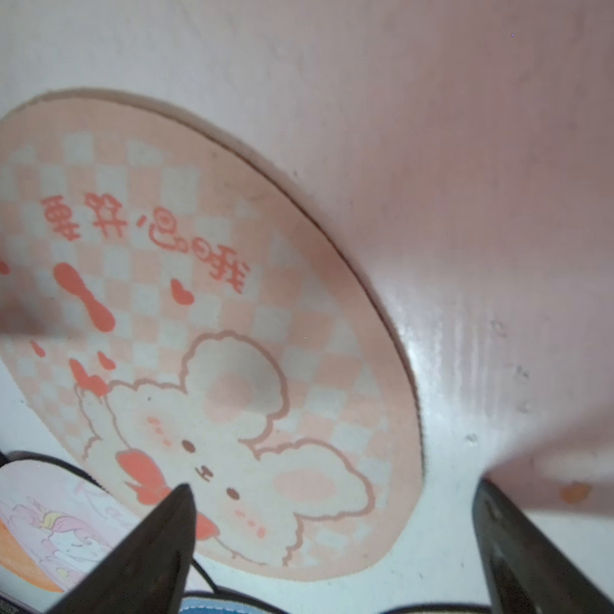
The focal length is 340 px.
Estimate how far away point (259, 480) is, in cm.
13.3
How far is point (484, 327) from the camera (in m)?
0.079
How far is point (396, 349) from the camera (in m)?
0.089
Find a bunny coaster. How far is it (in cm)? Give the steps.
Pixel: (194, 342)
Endpoints: (0, 122), (384, 554)
Size in pixels = √((384 - 0)² + (554 - 122)²) = 578 px
Physical size ≈ 18.0 cm
Depth = focal length · physical size / size in pixels = 340 · 18.0 / 578 = 10.6 cm
